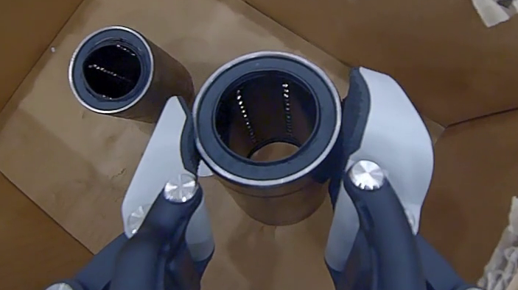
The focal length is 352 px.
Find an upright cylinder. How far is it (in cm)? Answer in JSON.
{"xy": [269, 181], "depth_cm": 10.2}
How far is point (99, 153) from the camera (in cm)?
25.5
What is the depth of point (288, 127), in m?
0.157
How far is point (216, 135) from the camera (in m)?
0.112
